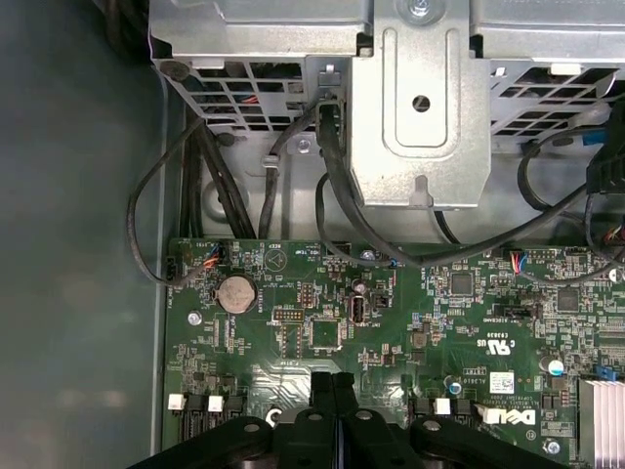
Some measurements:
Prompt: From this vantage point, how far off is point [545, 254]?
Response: 8.3 inches

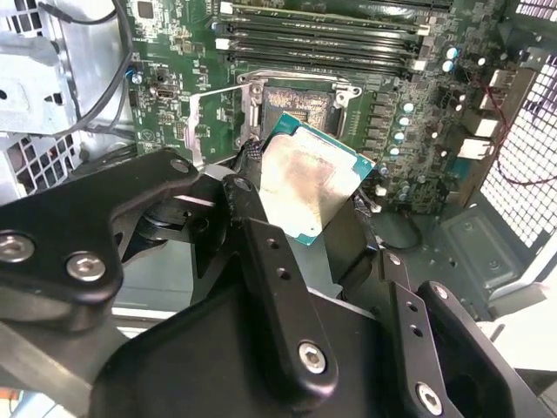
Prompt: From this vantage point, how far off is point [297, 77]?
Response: 11.0 inches

